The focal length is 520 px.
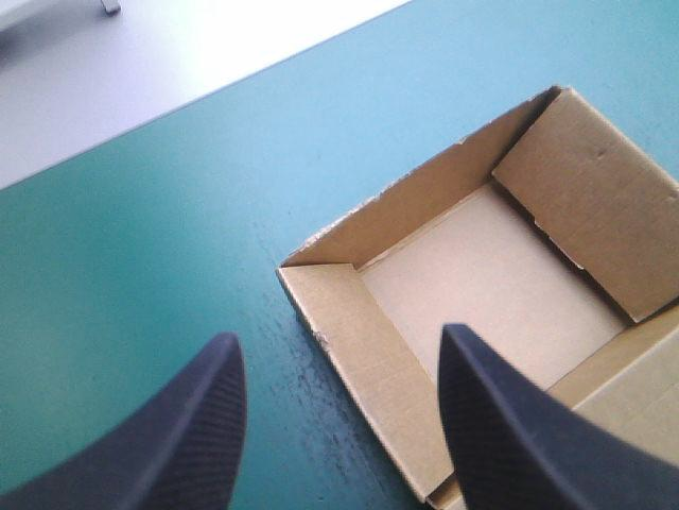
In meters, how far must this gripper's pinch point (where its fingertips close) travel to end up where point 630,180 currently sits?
0.350

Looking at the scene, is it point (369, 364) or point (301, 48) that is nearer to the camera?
point (369, 364)

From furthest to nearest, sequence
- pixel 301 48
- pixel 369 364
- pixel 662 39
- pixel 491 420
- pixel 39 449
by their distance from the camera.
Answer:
pixel 301 48
pixel 662 39
pixel 39 449
pixel 369 364
pixel 491 420

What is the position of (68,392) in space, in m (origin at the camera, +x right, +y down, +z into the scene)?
(-0.238, 0.146, 0.473)

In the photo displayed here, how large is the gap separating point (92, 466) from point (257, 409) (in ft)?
1.325

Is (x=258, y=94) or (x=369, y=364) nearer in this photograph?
(x=369, y=364)

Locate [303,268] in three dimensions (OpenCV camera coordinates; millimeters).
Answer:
(-24, 30, 404)

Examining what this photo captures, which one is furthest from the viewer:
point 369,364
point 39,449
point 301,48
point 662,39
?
point 301,48

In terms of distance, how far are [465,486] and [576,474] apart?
4.4 centimetres

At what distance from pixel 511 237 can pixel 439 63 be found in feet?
0.744

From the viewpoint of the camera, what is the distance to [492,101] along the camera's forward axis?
22.43 inches

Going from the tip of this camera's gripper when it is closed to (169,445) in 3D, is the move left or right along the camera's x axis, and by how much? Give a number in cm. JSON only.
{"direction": "left", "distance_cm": 2.5}

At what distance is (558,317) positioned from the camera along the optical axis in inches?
18.24

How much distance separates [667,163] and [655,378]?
0.896ft

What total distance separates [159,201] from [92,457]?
50.4 cm

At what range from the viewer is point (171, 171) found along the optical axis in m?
0.565

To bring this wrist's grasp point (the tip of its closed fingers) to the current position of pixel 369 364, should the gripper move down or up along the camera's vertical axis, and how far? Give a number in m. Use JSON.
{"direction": "down", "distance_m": 0.065}

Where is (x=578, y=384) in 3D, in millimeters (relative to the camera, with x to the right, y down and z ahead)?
(175, 112, 382)

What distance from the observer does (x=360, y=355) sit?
371 mm

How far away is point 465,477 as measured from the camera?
101 mm

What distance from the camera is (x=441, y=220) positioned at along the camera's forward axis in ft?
1.680

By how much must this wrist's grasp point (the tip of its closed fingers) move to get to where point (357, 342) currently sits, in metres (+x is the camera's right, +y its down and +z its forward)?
(0.014, 0.051, 0.262)

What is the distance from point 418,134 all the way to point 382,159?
49 mm

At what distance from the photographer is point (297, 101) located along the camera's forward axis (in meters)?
0.595

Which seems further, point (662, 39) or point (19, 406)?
point (662, 39)

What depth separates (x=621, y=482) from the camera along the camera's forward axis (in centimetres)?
6.1

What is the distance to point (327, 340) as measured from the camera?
1.138ft
